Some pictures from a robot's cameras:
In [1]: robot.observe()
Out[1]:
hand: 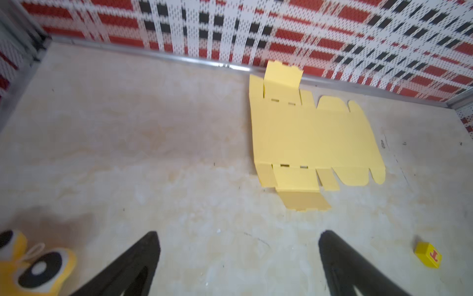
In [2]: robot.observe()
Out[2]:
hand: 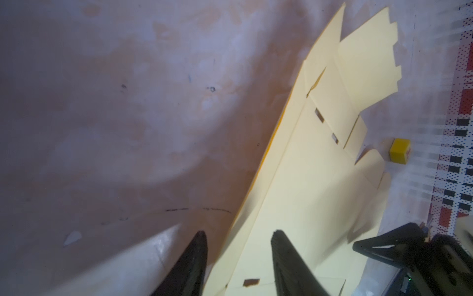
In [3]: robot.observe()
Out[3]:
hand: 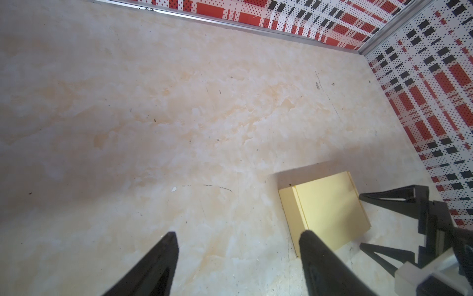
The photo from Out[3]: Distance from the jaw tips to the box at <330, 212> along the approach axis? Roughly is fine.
137 mm
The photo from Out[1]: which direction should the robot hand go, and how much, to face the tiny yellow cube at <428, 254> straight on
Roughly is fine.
353 mm right; 220 mm down
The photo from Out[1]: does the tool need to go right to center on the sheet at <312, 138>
yes
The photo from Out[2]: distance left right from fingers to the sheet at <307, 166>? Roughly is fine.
60 mm right
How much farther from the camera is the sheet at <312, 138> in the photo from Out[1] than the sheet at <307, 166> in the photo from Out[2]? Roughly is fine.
230 mm
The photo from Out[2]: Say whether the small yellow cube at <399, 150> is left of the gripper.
no
